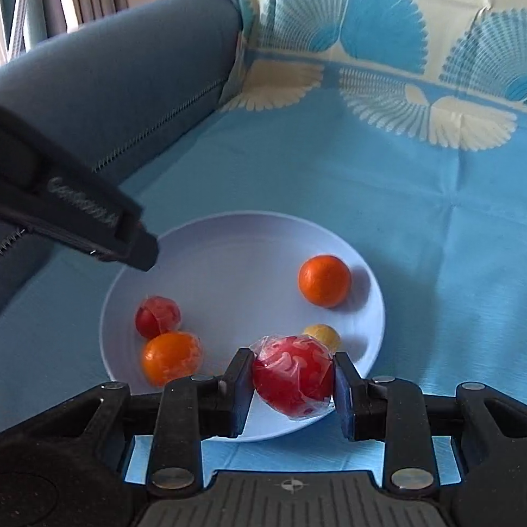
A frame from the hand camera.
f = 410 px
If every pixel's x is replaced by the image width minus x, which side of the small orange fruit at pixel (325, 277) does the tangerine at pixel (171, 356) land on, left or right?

right

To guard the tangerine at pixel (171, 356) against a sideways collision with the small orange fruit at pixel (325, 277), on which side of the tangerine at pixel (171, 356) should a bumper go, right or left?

right

